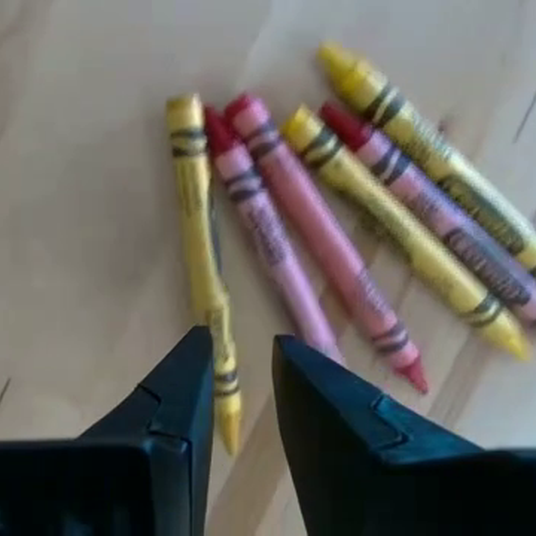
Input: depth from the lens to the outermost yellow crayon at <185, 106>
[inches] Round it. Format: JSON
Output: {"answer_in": 5}
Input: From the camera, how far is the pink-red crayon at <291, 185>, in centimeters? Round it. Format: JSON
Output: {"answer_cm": 12}
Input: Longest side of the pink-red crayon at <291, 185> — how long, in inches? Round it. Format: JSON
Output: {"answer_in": 4}
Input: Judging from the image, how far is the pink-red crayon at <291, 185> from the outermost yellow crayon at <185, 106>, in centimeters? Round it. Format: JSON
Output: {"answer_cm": 3}
